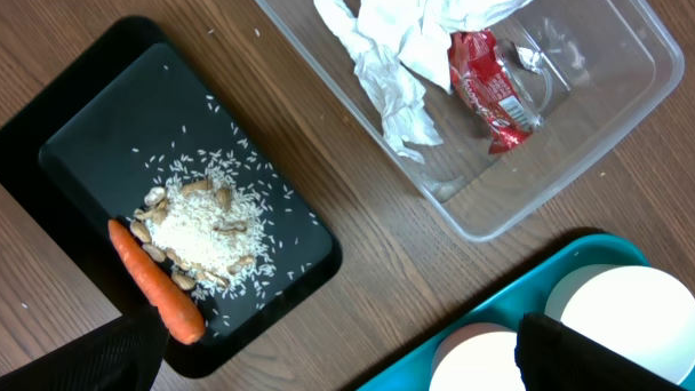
How long would a straight line from pixel (232, 101) to pixel (343, 127) be (centimetres)? Answer in JSON. -> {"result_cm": 10.2}
What's the depth to pixel (564, 232) (centimetres)? Answer in JSON. -> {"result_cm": 34.9}
What's the distance from my viewpoint to pixel (232, 101) (centimetres)? Answer in JSON. -> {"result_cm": 33.2}
